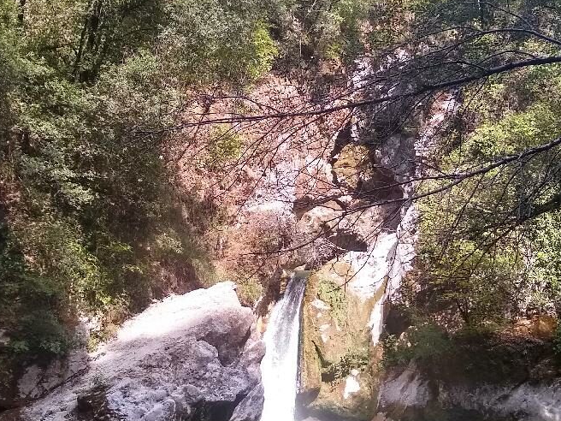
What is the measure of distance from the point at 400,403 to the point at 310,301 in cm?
403

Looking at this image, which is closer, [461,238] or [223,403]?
[461,238]

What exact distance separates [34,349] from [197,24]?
10252mm

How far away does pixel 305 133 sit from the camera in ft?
12.7

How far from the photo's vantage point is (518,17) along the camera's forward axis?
3.41 metres

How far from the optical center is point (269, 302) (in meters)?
20.6

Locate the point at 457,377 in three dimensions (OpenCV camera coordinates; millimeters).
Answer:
(4686, 4448, 15853)

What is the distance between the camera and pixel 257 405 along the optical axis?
1318cm

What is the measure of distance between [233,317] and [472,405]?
23.2 ft

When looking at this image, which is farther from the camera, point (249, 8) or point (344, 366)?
point (249, 8)

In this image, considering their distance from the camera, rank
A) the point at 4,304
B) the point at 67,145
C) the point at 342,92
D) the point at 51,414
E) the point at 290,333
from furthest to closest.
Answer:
the point at 290,333, the point at 67,145, the point at 4,304, the point at 51,414, the point at 342,92

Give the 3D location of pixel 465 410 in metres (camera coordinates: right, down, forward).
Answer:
(4.80, 5.19, 15.46)

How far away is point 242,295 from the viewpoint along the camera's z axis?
19.0 metres

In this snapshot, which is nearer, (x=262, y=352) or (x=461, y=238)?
(x=461, y=238)

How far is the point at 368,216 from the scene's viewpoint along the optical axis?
2139 cm

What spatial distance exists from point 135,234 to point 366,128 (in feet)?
45.8

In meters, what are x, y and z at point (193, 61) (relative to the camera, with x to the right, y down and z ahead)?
(-2.53, -4.34, 17.41)

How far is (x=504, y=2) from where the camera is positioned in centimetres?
465

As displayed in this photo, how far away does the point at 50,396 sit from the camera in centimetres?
1137

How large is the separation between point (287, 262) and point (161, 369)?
10.5m

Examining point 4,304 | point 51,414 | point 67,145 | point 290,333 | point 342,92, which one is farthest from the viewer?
point 290,333

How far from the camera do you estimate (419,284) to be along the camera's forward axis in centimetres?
1680

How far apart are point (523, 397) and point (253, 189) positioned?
14.2 metres
